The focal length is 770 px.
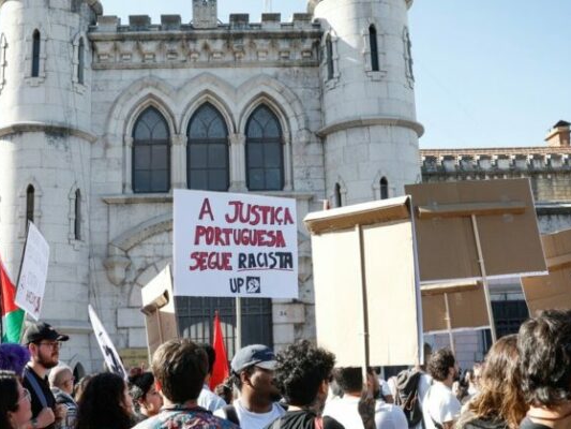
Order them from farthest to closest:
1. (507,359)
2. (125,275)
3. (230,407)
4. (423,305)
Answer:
(125,275) > (423,305) > (230,407) > (507,359)

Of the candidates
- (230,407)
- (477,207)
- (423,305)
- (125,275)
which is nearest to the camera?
(230,407)

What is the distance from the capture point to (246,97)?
17.5m

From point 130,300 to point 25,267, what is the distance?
24.3 ft

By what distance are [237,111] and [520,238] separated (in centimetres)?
1070

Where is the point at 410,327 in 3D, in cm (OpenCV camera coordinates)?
(92, 84, 584)

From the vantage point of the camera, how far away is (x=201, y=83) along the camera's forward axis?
17.4 meters

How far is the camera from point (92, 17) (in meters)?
17.7

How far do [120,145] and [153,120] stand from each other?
39.7 inches

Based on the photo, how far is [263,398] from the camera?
14.6ft

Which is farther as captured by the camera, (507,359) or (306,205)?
(306,205)

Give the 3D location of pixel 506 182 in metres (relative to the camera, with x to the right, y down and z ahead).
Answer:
(2.03, -0.29, 7.38)

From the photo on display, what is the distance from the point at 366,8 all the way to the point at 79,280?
28.3ft

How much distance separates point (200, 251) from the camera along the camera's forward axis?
29.6ft

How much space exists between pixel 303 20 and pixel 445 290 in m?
9.60

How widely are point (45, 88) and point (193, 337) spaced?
6.19 meters

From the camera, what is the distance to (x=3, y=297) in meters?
9.91

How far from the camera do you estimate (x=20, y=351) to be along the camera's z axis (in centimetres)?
496

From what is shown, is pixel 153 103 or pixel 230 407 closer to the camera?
pixel 230 407

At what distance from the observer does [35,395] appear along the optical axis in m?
5.09

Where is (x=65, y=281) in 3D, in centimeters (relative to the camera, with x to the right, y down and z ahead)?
(-449, 137, 1550)

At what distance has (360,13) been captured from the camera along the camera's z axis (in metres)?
17.3

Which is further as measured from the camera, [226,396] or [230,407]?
[226,396]
